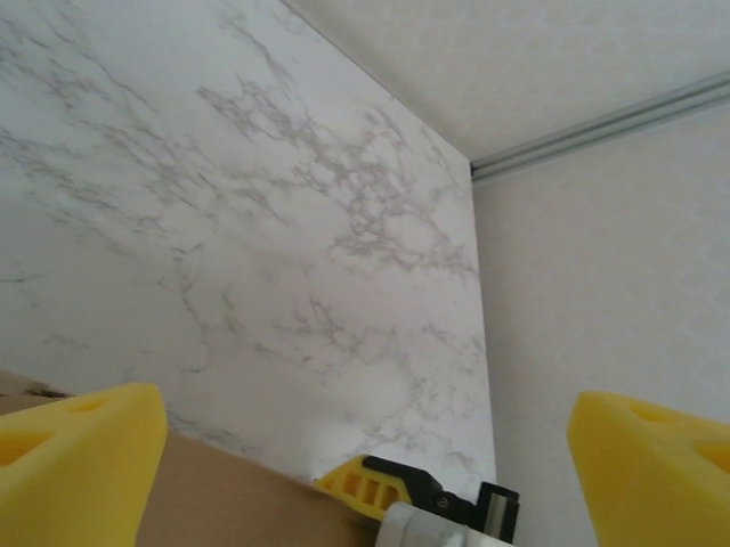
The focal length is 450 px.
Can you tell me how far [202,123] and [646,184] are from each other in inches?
26.71

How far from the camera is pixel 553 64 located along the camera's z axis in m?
0.63

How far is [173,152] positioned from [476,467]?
58.1cm

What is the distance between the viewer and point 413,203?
2.131 feet

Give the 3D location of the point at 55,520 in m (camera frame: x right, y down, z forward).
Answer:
(-0.045, 0.036, 0.064)

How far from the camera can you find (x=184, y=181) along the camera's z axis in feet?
1.18

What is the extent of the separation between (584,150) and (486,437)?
0.52 meters

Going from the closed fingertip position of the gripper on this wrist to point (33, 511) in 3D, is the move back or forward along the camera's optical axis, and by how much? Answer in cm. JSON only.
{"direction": "back", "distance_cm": 3.5}

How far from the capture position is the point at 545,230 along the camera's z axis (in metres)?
0.80

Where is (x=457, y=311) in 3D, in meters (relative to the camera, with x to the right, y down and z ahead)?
(0.148, 0.063, 0.699)

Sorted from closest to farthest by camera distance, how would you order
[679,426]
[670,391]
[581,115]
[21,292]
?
1. [679,426]
2. [21,292]
3. [670,391]
4. [581,115]

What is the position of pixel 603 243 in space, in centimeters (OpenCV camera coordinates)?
(39.8, -4.7, 73.4)

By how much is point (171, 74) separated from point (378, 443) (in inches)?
16.32

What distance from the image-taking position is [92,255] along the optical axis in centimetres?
29.6

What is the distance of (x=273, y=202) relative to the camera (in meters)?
0.43

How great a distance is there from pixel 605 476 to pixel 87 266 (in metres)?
0.31

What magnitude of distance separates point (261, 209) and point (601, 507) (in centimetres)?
38.1

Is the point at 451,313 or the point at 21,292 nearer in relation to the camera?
the point at 21,292

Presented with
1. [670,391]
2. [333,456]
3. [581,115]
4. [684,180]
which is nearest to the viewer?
[333,456]

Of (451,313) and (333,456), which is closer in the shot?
(333,456)

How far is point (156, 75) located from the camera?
0.36 metres

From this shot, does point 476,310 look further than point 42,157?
Yes

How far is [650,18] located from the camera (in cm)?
54.9

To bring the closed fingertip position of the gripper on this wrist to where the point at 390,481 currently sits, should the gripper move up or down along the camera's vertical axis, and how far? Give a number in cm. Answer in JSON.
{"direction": "down", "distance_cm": 6.8}

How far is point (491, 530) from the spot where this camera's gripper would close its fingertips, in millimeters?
132

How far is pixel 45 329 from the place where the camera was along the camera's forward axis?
0.878 feet

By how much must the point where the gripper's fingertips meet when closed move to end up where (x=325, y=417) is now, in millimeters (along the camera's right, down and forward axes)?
(-38, 113, 342)
